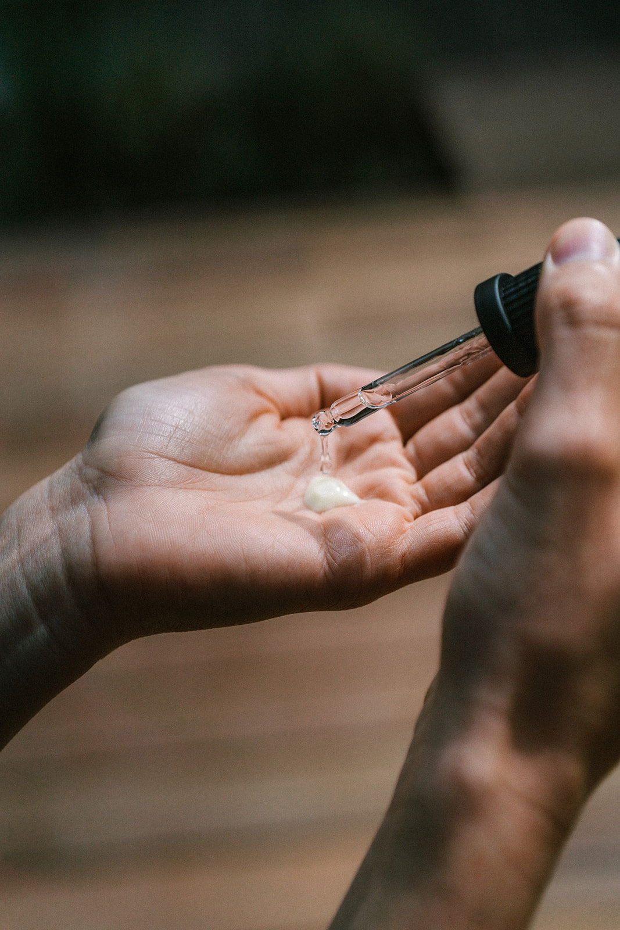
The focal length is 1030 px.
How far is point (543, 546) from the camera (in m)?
0.199
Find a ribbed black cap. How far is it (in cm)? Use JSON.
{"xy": [511, 318], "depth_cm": 24.3}
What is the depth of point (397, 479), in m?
0.282
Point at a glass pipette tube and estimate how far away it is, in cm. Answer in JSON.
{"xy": [404, 381], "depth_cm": 28.5}
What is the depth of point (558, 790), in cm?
20.0
